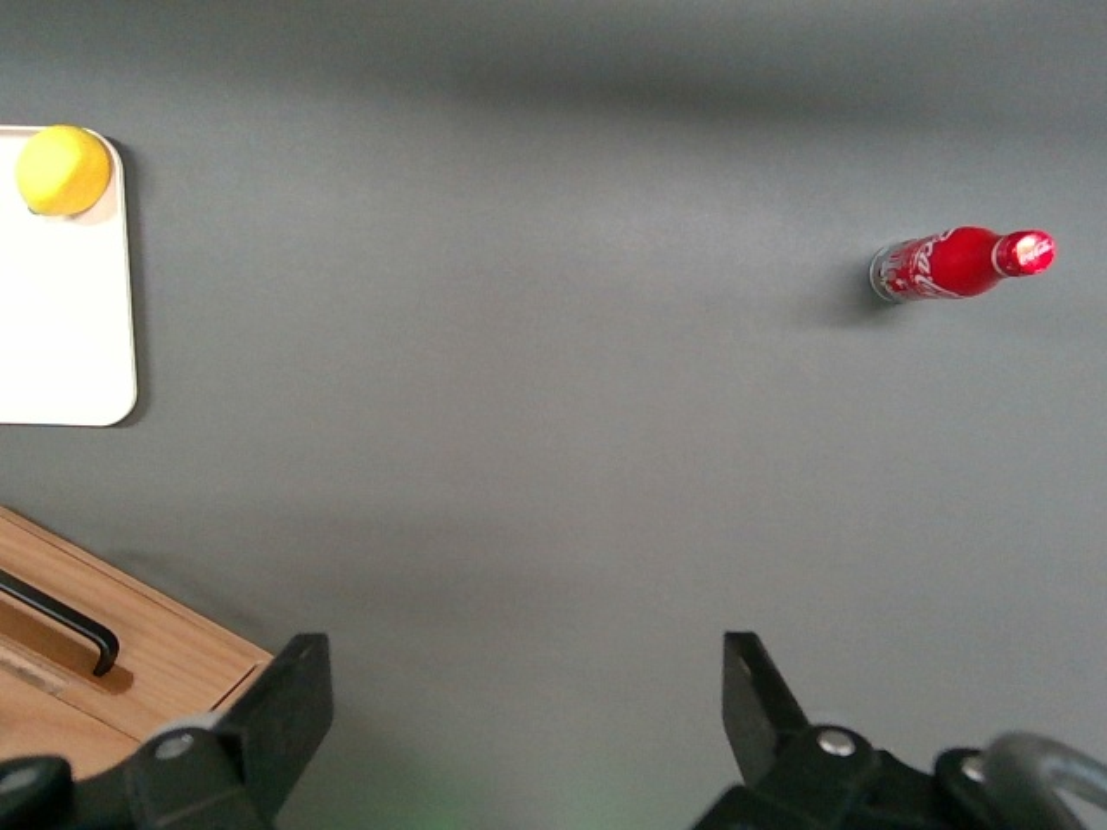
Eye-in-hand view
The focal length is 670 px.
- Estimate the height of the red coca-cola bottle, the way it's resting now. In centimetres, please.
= 17.5
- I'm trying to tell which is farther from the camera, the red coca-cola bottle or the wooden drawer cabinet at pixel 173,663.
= wooden drawer cabinet
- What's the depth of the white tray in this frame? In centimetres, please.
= 60.9
